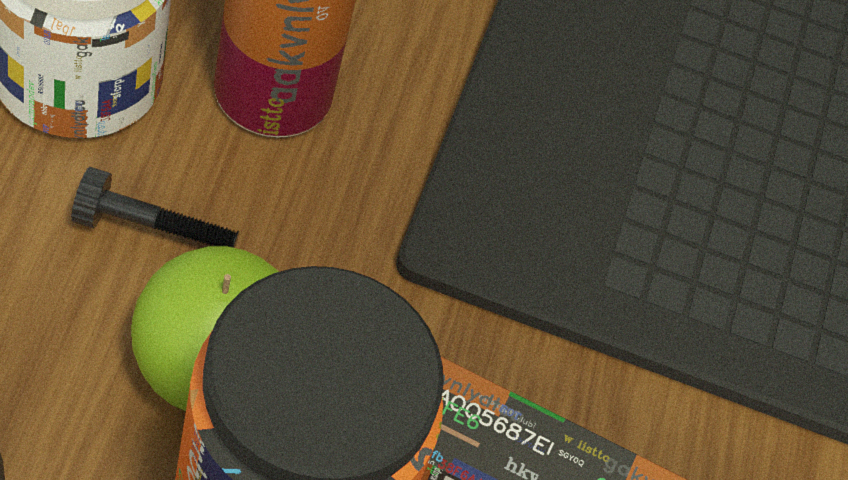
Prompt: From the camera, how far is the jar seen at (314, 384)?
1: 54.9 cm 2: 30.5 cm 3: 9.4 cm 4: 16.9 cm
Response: 1

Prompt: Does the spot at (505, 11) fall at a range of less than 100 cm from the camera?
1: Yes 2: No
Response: 1

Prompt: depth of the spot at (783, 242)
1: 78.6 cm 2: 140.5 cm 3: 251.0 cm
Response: 1

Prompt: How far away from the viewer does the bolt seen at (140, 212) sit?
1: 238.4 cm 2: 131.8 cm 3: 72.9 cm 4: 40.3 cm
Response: 3

